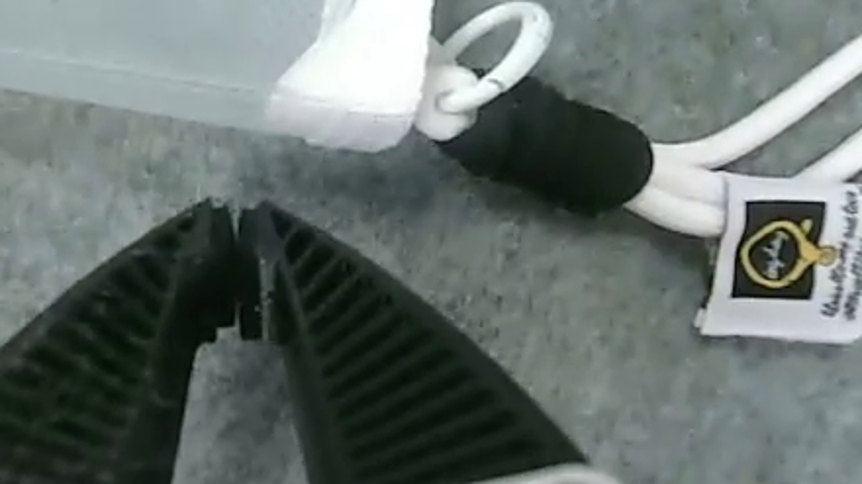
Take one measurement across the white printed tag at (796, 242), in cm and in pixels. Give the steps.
Actual size ≈ 2.7 cm
Edges: (790, 339), (801, 183)
Apparent size = √((801 − 790)² + (339 − 183)²) = 156 px
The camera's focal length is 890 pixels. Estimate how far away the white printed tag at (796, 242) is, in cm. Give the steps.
Distance = focal length × actual size ÷ apparent size = 890 × 2.7 ÷ 156 = 15.4 cm
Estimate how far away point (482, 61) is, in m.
0.146
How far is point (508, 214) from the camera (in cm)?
14.6
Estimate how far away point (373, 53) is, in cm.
11.5
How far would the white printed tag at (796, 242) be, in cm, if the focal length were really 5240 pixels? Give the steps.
Distance = focal length × actual size ÷ apparent size = 5240 × 2.7 ÷ 156 = 90.7 cm
